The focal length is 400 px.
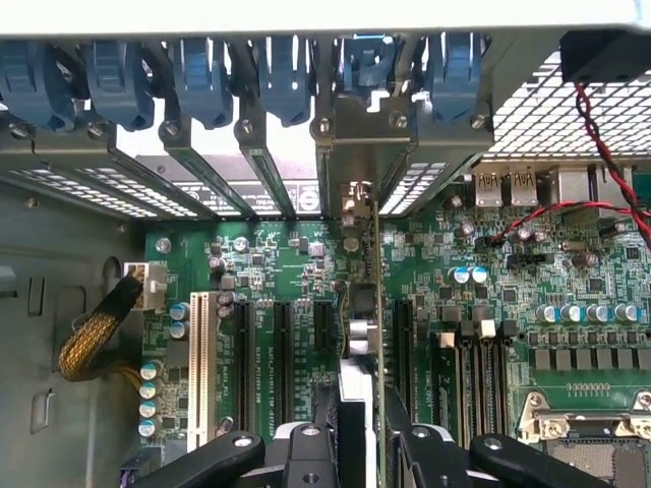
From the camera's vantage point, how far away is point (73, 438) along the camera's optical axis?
16.5 centimetres

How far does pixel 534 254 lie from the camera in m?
0.208

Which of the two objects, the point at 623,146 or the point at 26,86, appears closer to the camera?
the point at 26,86

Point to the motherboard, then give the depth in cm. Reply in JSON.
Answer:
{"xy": [294, 254], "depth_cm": 21.4}

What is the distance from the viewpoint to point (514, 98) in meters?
0.124

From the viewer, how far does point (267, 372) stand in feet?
0.680

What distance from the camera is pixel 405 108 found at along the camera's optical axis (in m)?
0.106

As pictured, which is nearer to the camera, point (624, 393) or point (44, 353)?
point (44, 353)

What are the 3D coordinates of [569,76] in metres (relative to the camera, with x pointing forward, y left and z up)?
(0.088, -0.054, 0.038)

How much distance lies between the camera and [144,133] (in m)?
0.109

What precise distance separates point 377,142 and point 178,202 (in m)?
0.104

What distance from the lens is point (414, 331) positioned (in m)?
0.208

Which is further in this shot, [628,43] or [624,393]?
[624,393]

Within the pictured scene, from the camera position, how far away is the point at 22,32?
2.60 inches

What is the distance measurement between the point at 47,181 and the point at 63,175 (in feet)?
0.038

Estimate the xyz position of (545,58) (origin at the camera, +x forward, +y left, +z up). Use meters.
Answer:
(0.097, -0.054, 0.046)

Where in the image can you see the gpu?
[368, 336]

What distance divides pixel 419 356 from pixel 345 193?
100mm

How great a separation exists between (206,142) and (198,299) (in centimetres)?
10.8
